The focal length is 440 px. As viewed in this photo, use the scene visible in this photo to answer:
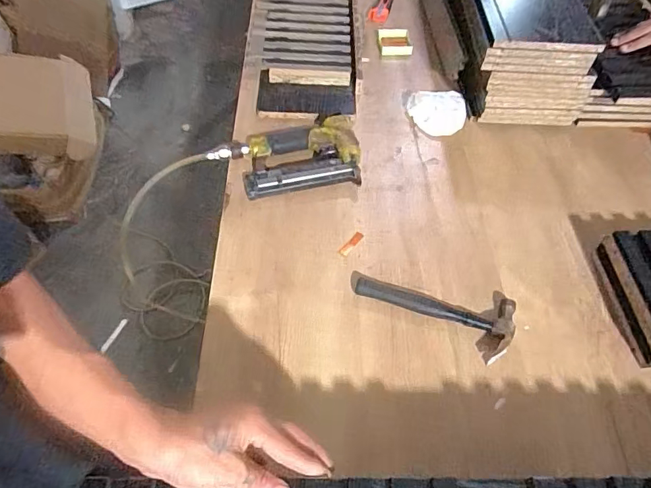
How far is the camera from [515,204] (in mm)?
705

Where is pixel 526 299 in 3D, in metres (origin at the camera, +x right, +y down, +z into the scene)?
(0.281, 0.078, 0.604)

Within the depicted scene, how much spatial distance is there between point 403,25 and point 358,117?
323mm

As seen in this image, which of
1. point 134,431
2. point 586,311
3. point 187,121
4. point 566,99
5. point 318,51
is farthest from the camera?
point 187,121

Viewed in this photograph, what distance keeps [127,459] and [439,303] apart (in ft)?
1.305

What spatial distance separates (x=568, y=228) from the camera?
67.9 cm

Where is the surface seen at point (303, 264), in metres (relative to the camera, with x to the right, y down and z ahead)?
(-0.030, 0.030, 0.634)

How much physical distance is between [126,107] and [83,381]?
207.8 centimetres

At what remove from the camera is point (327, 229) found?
0.669 meters

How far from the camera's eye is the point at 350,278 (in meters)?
0.618

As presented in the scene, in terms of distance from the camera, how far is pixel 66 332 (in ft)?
1.167

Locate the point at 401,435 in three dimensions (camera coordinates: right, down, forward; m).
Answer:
(0.088, 0.220, 0.504)

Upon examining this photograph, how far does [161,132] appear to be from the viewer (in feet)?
6.937

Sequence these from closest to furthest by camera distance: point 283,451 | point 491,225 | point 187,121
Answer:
point 283,451
point 491,225
point 187,121

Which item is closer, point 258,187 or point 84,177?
point 258,187

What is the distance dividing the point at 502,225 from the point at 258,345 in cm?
40.8

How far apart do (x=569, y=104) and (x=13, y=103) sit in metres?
1.820

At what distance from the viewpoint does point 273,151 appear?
744 millimetres

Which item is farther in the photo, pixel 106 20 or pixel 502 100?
pixel 106 20

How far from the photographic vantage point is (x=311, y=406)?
20.49 inches

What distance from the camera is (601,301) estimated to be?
601 millimetres

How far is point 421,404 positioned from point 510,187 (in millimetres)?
402

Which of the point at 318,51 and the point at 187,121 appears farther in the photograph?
the point at 187,121
